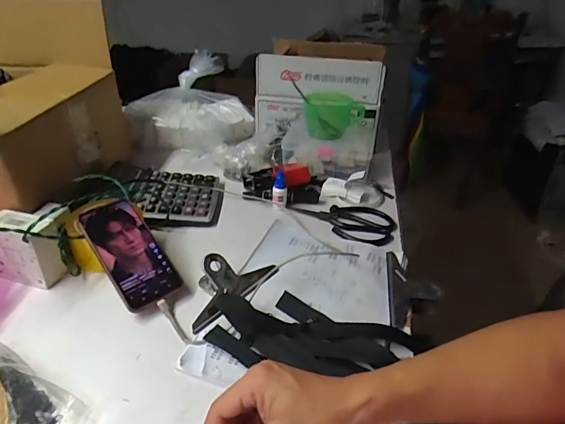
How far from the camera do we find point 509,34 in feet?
6.737

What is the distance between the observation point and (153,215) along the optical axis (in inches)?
26.73

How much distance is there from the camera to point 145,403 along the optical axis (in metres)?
0.422

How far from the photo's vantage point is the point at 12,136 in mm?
589

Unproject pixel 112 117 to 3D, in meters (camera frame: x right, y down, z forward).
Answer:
(-0.343, -0.191, 0.838)

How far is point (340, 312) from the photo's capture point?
1.687ft

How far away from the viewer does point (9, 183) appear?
1.804 ft

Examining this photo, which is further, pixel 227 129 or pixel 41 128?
pixel 227 129

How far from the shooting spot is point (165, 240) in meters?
0.672

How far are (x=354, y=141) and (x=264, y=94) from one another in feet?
0.783

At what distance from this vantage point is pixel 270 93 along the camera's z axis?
0.919 metres

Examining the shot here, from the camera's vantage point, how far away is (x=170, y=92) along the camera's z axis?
0.992 metres

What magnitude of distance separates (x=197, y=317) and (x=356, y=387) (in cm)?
23.0

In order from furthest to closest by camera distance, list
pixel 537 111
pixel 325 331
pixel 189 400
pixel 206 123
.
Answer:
pixel 537 111
pixel 206 123
pixel 325 331
pixel 189 400

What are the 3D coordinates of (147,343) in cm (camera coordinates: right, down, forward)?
(-15.6, 15.2, 47.9)

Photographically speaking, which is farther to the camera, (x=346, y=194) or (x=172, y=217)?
(x=346, y=194)

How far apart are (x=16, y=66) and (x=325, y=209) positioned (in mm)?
670

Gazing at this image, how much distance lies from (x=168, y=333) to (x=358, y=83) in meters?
0.632

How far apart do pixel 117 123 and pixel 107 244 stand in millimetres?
398

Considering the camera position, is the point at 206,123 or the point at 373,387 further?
the point at 206,123

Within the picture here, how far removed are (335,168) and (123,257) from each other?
451 millimetres

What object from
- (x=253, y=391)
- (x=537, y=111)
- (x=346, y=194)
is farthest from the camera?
(x=537, y=111)

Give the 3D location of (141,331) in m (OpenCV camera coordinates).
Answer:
(-0.168, 0.142, 0.494)
